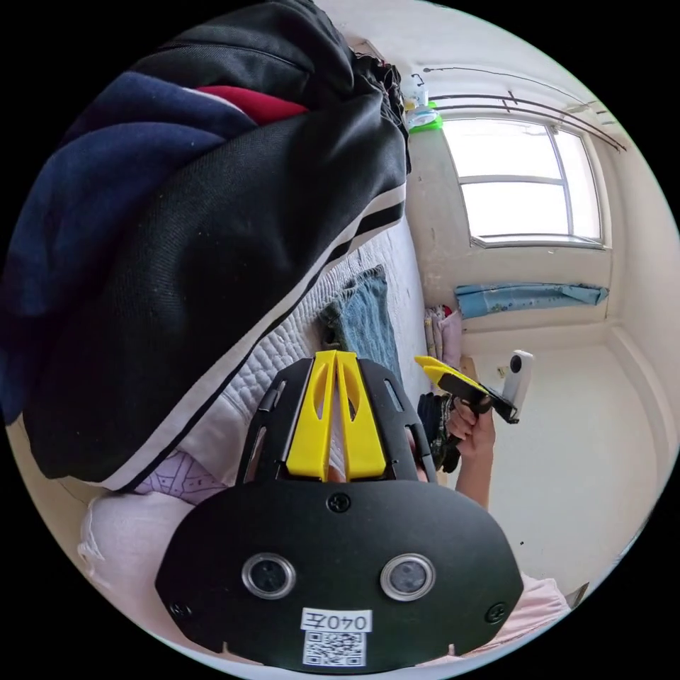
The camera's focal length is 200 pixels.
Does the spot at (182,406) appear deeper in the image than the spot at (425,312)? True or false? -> False.
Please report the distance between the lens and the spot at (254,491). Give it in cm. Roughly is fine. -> 5
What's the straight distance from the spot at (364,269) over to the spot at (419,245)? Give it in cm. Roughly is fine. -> 173
